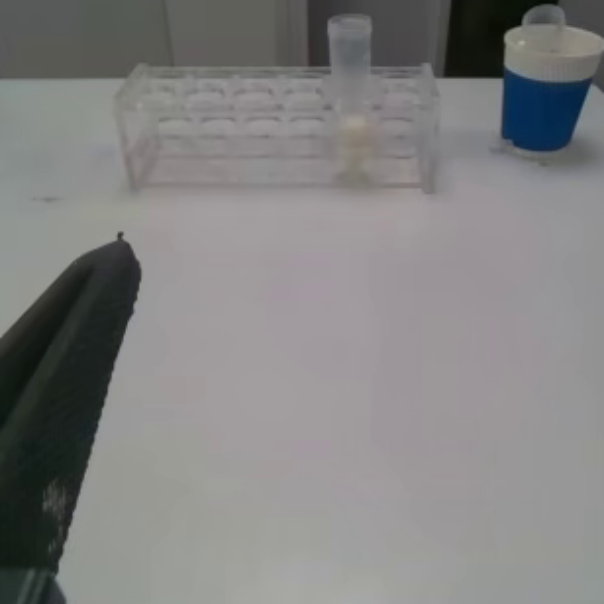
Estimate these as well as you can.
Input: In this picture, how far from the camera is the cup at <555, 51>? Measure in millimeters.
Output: around 500 mm
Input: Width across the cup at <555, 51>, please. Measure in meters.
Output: around 0.068 m
